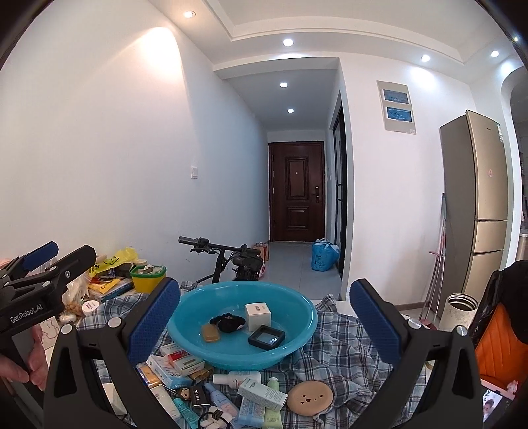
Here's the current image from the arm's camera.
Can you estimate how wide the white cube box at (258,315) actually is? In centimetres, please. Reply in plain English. Edge to edge, the white cube box at (258,315) spans 6.6 cm.
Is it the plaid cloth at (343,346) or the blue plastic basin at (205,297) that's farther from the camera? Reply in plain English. Comparing the blue plastic basin at (205,297) and the plaid cloth at (343,346), the more distant object is the blue plastic basin.
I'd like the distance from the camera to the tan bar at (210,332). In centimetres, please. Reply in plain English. Along the camera's viewing axis, the tan bar at (210,332) is 44.3 cm out.
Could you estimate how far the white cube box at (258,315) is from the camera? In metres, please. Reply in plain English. From the lens, the white cube box at (258,315) is about 0.481 m away.
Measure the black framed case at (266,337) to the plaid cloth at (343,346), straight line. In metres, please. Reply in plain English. The 3D distance between the black framed case at (266,337) and the plaid cloth at (343,346) comes to 0.192 m.
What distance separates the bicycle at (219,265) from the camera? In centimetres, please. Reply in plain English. The camera is separated from the bicycle at (219,265) by 104.7 cm.
